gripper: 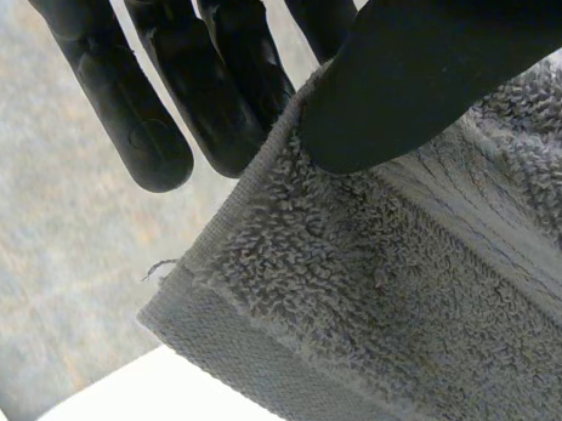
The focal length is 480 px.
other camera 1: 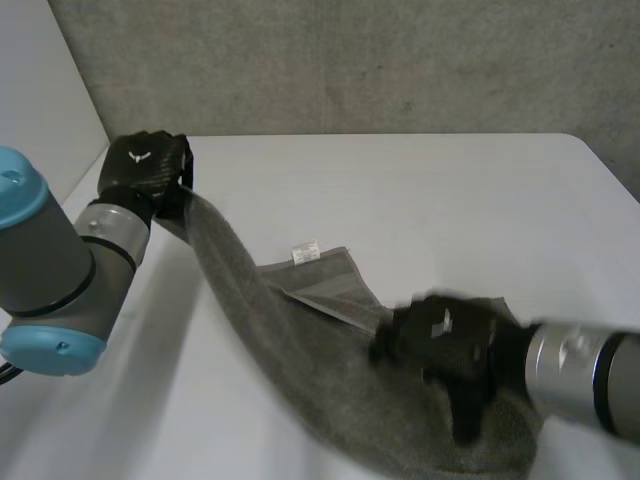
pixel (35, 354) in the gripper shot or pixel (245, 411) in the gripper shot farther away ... Pixel (35, 354) in the gripper shot
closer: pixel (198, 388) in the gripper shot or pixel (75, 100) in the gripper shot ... Pixel (198, 388) in the gripper shot
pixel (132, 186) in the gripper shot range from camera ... 616 mm
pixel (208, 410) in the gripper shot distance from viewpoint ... 451 mm
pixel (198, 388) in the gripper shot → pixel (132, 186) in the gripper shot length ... 266 mm
